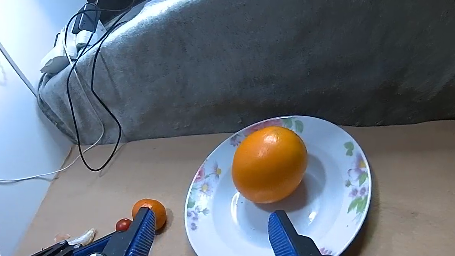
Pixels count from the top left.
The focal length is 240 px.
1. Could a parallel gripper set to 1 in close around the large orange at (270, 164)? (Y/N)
N
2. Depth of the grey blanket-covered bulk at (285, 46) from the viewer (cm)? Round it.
The grey blanket-covered bulk at (285, 46) sits about 20 cm away.
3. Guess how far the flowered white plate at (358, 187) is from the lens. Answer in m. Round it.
Around 0.17 m.
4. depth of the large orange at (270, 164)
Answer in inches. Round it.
It's roughly 7 in from the lens.
